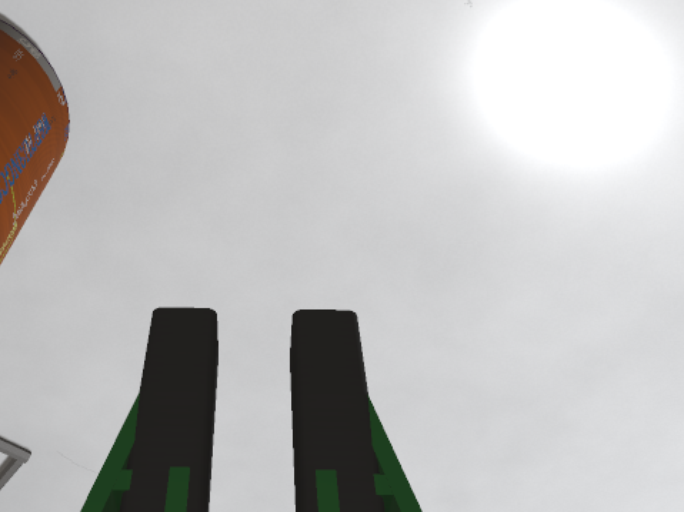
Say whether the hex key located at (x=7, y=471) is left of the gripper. Yes
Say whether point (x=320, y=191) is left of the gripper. No
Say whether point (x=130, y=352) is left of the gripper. Yes
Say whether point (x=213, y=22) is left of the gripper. Yes
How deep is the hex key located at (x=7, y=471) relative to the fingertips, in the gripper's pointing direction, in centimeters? Approx. 7.6 centimeters
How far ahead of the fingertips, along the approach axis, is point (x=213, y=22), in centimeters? Approx. 11.2 centimeters
